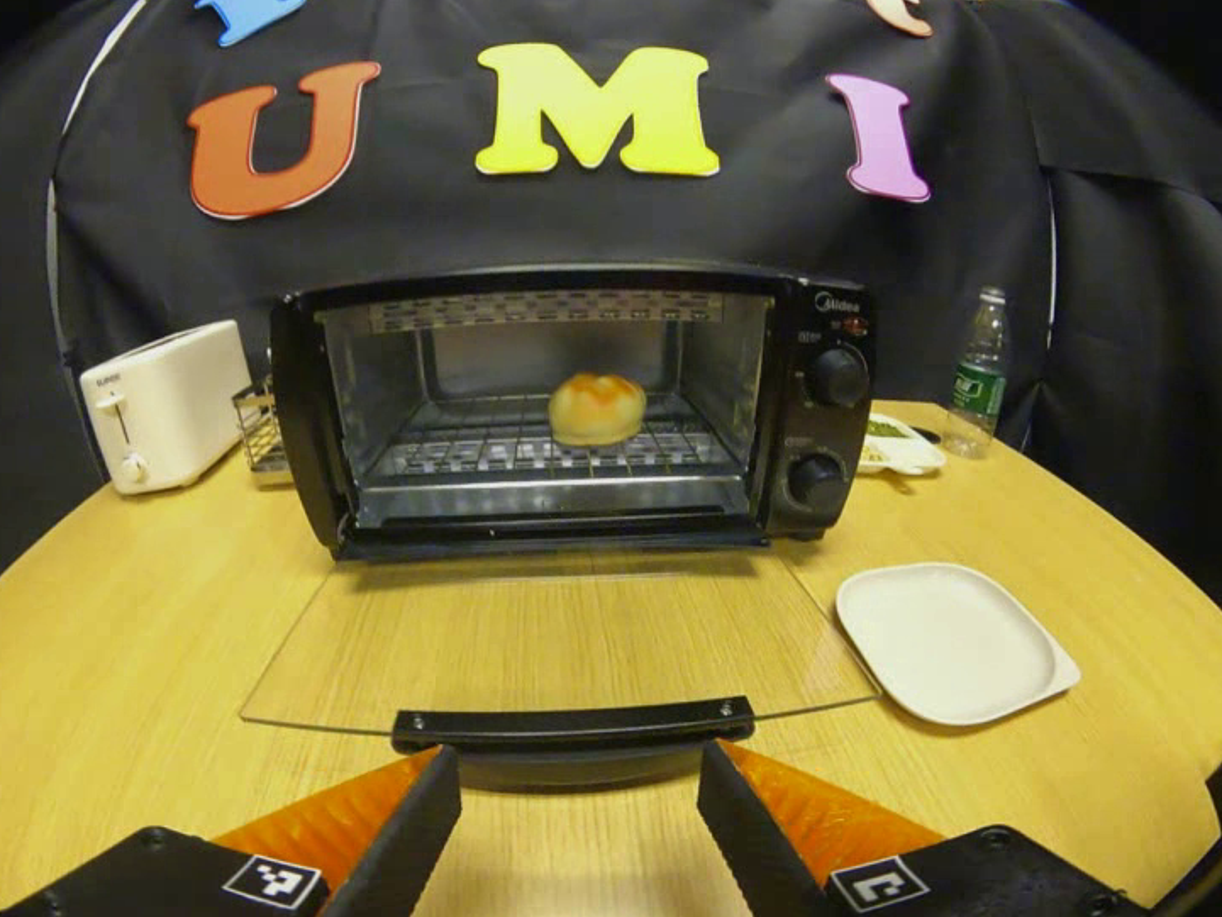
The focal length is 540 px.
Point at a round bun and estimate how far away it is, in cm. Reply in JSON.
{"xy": [594, 409], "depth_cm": 34.9}
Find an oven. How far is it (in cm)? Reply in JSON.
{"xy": [436, 366], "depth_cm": 46.6}
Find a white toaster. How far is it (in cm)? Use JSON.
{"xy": [165, 389], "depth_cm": 37.2}
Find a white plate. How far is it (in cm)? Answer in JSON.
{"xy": [963, 655], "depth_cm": 23.9}
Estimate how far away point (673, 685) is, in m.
0.244
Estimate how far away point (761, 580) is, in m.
0.315
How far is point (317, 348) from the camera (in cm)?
24.9
